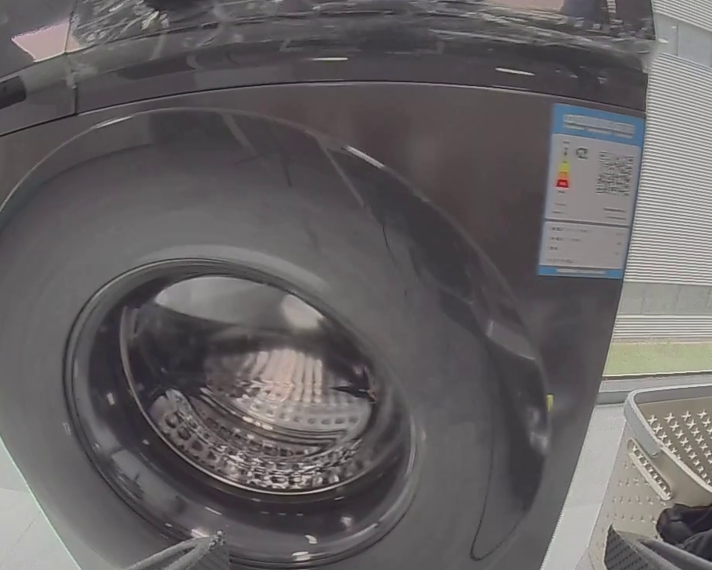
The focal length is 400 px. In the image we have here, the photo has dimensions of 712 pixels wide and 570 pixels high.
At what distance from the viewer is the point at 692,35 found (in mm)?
817

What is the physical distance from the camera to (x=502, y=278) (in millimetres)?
248

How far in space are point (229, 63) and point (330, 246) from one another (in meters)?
0.123

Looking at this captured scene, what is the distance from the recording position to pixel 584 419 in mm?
277

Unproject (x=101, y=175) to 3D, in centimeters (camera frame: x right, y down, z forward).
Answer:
(-15.8, -7.0, 23.1)

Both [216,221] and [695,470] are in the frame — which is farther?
[695,470]

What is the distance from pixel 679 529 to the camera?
31.4 centimetres

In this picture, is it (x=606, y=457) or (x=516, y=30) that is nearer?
(x=516, y=30)

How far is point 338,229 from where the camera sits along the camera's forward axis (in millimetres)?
226

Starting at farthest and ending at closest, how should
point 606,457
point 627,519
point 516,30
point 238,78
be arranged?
point 606,457 > point 627,519 > point 238,78 > point 516,30

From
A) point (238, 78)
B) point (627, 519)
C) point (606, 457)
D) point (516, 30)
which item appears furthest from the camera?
point (606, 457)

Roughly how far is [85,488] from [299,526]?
0.694 ft

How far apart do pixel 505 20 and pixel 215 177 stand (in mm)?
183

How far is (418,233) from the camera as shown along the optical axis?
22.0 centimetres

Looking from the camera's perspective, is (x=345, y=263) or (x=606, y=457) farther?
(x=606, y=457)

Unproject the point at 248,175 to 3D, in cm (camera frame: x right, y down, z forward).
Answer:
(-6.0, -6.1, 22.2)

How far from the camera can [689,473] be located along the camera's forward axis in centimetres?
34.5

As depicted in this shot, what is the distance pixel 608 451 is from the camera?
2.815ft

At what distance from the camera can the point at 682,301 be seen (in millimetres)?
1039

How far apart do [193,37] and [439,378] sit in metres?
0.259

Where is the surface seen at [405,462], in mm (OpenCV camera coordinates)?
(36, 137, 290)

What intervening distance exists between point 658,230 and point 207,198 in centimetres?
122.8

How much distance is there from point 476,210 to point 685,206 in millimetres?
1163
